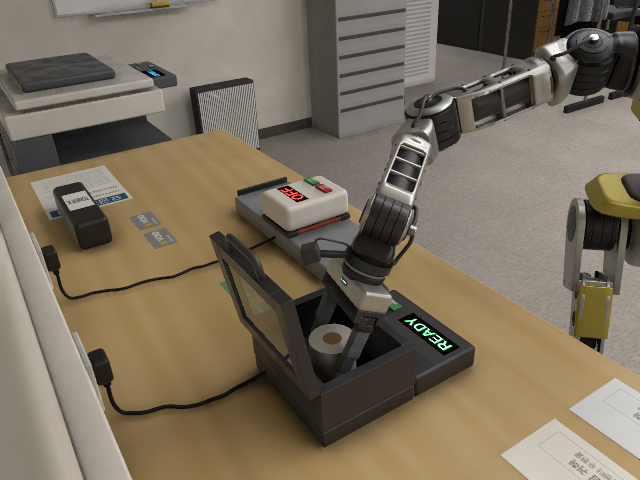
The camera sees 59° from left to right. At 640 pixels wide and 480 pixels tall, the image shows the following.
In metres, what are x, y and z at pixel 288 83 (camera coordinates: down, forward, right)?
(-1.167, 4.252, -0.235)

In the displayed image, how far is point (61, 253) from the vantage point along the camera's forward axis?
127.0 cm

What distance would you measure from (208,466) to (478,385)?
0.409 meters

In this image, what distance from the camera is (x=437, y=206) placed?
3188 mm

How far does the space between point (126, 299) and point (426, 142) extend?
63.7cm

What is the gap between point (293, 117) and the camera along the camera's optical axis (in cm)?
439.2

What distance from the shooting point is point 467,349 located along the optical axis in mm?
875

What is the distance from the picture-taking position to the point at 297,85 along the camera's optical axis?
430.0cm

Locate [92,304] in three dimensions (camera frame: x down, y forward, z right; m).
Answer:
(0.123, 1.092, -0.435)

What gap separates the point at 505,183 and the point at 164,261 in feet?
8.721

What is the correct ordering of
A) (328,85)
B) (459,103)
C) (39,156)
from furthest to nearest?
(328,85) > (39,156) > (459,103)

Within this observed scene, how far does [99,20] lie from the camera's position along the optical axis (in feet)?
11.139

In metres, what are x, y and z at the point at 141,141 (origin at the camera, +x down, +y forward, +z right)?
(-0.384, 2.225, -0.696)

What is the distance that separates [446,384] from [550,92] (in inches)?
20.84

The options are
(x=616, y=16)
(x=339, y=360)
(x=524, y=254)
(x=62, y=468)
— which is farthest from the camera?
(x=616, y=16)

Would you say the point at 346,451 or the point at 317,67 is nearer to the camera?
the point at 346,451

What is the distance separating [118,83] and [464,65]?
16.258 feet

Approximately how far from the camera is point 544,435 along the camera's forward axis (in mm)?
773

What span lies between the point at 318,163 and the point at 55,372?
10.583 ft

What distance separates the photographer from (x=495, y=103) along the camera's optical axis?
3.203 feet

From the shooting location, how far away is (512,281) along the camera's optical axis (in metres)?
2.511

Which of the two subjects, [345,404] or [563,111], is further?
[563,111]
